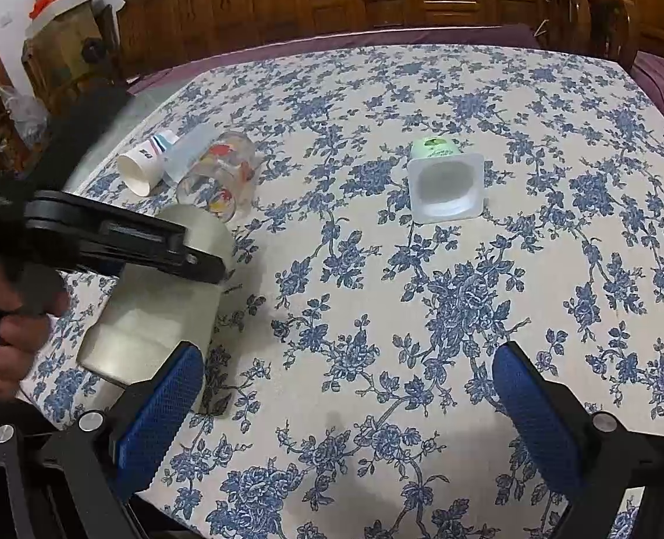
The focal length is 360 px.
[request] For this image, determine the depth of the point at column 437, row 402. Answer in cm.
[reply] 20.7 cm
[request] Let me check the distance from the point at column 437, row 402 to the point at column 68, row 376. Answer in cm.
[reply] 33.8 cm
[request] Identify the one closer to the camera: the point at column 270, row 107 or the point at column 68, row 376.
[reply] the point at column 68, row 376
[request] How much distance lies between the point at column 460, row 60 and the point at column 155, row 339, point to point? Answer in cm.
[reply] 61.6 cm
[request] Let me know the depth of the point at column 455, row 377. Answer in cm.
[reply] 21.4 cm
